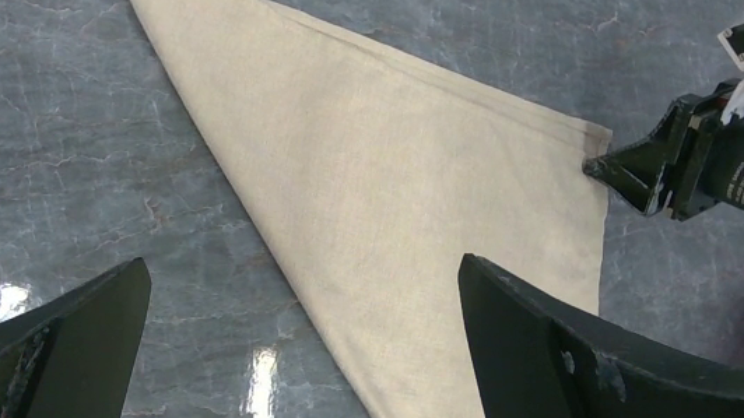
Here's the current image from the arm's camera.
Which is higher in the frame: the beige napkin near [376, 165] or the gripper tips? the beige napkin near [376, 165]
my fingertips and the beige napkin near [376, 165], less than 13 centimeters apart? no
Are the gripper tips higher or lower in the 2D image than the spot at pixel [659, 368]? higher
